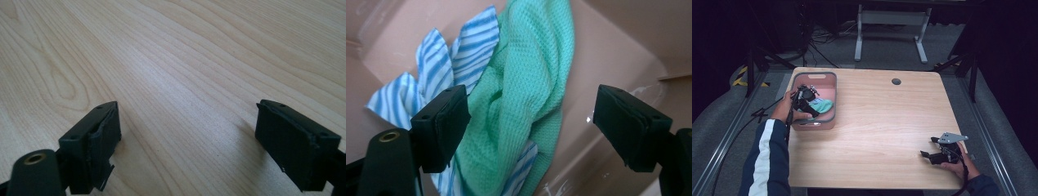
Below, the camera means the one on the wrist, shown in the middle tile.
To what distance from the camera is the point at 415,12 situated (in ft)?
0.54

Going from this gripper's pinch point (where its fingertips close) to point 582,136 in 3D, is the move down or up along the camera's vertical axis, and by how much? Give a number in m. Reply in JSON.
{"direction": "down", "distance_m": 0.029}

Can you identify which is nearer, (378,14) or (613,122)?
(613,122)

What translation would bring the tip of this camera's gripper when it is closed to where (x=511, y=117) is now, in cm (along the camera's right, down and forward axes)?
(-1.5, 1.0, 0.1)

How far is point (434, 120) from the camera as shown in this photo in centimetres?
7.0

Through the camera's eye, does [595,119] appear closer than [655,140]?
No

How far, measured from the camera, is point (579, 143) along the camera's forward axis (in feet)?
0.47

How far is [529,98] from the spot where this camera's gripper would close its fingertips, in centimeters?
0.4

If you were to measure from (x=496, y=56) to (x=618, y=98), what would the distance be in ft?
0.30

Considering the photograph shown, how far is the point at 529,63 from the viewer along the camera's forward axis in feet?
0.38

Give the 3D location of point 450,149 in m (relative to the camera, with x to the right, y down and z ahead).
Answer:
(-0.031, 0.023, 0.079)

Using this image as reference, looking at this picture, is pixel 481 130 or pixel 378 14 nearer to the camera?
pixel 481 130

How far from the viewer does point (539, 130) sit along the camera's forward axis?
0.13 m

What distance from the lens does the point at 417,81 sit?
135 mm

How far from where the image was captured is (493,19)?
0.14 meters

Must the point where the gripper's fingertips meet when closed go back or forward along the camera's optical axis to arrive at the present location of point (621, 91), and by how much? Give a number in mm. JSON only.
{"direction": "back", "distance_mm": 20}

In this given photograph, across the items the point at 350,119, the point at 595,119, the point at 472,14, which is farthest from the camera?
the point at 472,14

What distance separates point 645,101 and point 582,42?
67mm

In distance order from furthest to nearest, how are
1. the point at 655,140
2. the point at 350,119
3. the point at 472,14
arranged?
the point at 472,14, the point at 350,119, the point at 655,140

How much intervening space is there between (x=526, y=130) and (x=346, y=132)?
0.379 ft

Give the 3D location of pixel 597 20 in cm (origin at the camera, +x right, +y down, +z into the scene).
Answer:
(6.2, -6.2, 14.1)

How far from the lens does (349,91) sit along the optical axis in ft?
0.45

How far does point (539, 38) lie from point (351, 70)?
166 mm

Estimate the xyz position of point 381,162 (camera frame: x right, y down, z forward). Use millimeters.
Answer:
(-44, 20, 56)

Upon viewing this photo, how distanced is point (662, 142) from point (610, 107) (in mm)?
26

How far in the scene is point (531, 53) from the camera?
0.12 m

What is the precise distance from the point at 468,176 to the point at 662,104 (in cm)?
15.0
